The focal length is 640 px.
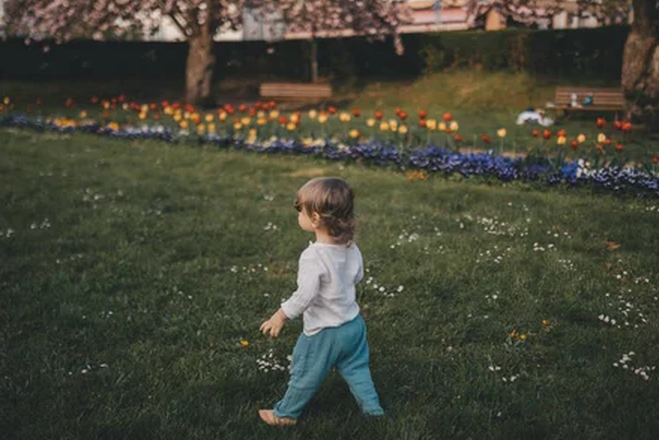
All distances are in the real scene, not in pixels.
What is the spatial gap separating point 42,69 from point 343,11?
1483 centimetres

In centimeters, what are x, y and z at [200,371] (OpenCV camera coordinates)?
(-81, 95, 406)

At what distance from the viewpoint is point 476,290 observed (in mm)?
5262

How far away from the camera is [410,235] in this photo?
674cm

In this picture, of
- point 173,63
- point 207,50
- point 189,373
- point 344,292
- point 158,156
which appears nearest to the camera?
point 344,292

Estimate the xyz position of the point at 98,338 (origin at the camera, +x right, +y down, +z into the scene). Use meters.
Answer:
(-1.63, 0.83, 4.56)

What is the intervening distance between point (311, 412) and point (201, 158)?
808cm

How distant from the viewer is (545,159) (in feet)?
29.1

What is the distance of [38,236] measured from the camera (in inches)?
274

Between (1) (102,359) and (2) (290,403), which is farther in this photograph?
(1) (102,359)

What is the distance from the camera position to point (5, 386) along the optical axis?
3886 millimetres

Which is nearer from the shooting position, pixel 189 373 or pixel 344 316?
pixel 344 316

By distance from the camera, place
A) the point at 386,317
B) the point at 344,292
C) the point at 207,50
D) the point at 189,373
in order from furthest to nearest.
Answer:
the point at 207,50
the point at 386,317
the point at 189,373
the point at 344,292

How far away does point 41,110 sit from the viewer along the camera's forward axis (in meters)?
20.3

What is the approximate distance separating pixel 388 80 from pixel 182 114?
42.6ft

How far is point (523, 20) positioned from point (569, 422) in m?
13.3

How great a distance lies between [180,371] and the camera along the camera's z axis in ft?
13.4

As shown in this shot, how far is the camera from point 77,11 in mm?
18842

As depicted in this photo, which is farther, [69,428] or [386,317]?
[386,317]

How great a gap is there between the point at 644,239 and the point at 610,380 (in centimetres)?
295

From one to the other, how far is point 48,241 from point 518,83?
1749cm

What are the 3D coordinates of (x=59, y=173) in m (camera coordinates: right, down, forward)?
(-4.25, -0.73, 10.12)

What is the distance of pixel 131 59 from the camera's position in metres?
28.9
